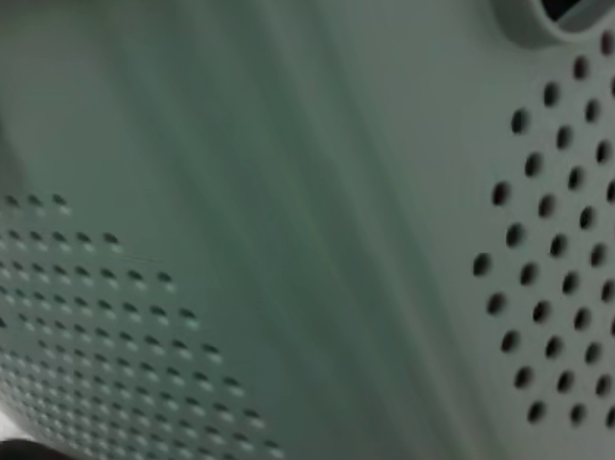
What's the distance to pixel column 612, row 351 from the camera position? 243 millimetres
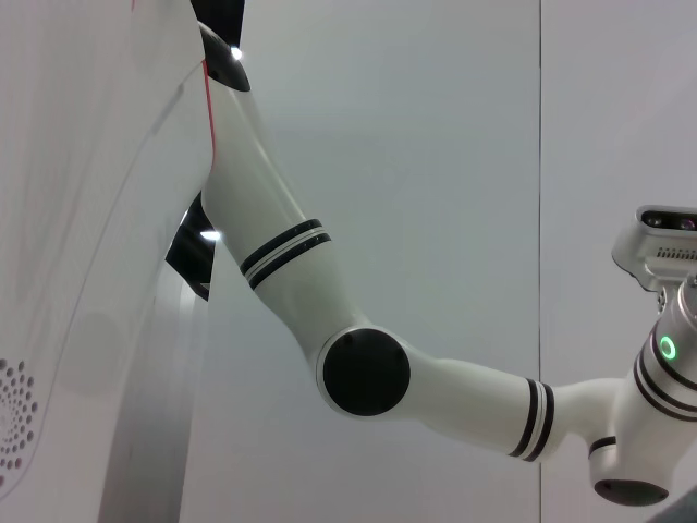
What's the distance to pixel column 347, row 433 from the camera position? 758 millimetres
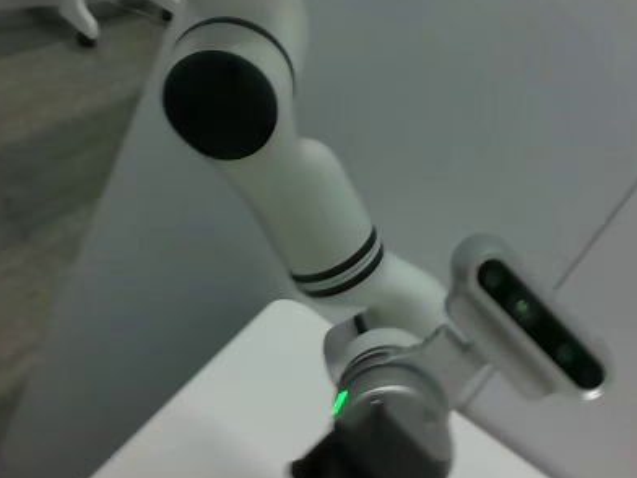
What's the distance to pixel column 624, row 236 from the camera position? 776 millimetres
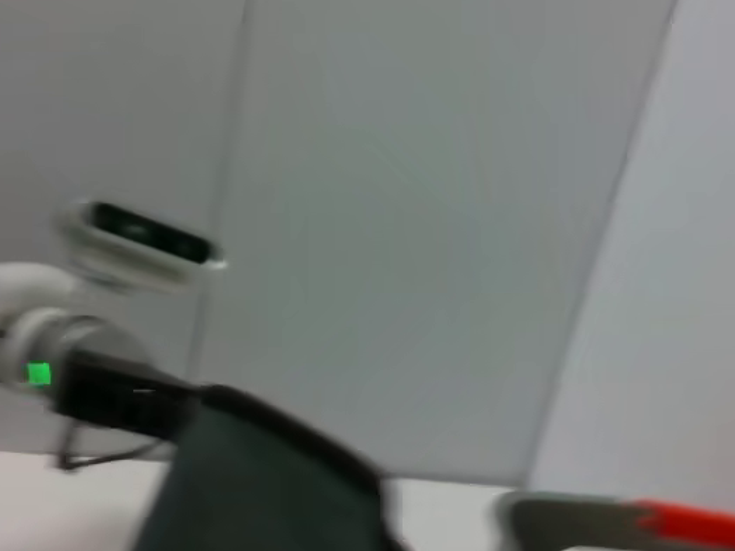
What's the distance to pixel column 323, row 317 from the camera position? 842 millimetres
